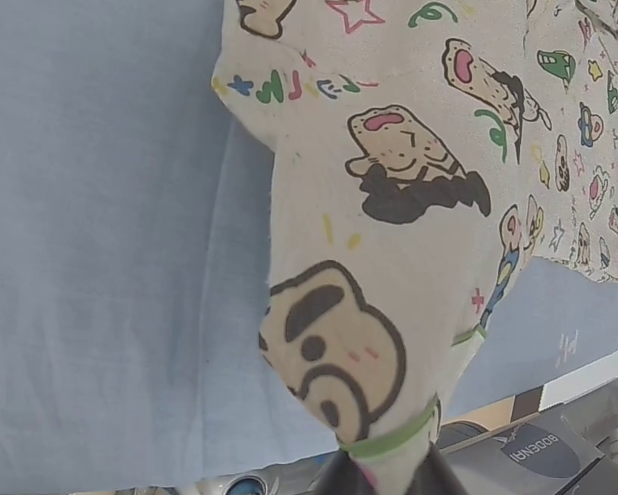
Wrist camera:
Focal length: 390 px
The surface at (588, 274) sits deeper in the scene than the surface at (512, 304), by 7.2 centimeters.
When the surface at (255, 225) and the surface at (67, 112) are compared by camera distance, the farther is the surface at (255, 225).
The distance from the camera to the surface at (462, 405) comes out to 24.3 centimeters.
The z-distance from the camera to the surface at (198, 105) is 14.1 centimeters.
